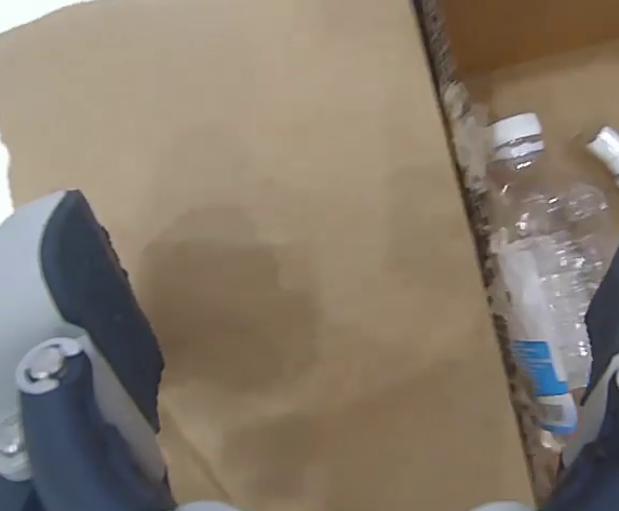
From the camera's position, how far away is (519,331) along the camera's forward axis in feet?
0.822

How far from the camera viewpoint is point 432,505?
154mm

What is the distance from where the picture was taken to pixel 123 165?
163mm

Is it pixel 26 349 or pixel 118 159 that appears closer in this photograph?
pixel 26 349

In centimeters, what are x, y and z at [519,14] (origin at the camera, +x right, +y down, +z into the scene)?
(9.1, -10.4, 20.8)

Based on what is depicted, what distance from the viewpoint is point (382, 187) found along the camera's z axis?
0.487 ft

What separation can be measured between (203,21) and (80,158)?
57mm

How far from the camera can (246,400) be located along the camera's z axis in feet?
0.529

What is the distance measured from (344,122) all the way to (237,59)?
0.127 feet

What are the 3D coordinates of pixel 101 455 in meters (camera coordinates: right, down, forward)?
(-0.029, 0.028, 0.078)

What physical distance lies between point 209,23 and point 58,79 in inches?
2.02

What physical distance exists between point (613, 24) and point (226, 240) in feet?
0.759

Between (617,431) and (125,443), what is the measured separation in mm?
76

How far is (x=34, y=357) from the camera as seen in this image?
0.088 m

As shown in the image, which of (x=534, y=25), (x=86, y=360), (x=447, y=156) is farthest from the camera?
(x=534, y=25)

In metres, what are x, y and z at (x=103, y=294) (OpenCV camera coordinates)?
(-0.040, 0.008, 0.106)

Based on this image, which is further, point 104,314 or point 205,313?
point 205,313

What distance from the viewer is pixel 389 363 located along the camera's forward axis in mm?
153

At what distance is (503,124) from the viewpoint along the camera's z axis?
0.253m

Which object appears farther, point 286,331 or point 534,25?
point 534,25

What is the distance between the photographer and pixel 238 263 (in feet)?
0.521

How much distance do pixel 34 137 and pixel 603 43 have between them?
29.1cm

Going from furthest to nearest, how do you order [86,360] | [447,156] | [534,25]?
[534,25] → [447,156] → [86,360]
